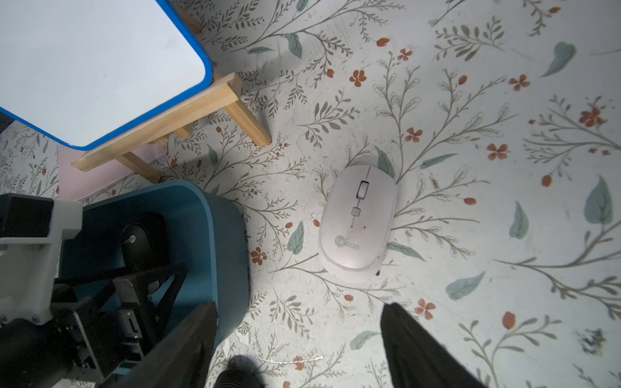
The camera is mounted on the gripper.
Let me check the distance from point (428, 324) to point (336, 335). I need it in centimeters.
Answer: 8.0 centimeters
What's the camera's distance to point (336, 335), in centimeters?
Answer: 20.6 centimeters
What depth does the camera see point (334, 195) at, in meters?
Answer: 0.200 meters
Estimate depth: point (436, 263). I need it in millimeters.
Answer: 183 millimeters
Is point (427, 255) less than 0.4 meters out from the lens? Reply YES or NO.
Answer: YES
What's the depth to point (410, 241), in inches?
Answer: 7.6 inches
